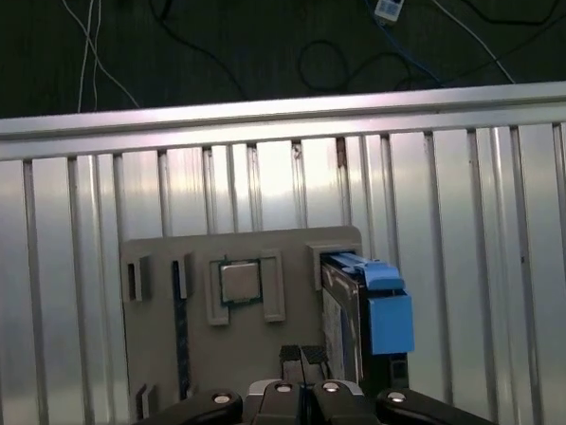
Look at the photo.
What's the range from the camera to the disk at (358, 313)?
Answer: 18.0 cm
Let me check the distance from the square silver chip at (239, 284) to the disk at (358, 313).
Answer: 15.3 cm
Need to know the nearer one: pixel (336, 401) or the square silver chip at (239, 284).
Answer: pixel (336, 401)
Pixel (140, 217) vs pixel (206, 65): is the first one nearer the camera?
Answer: yes
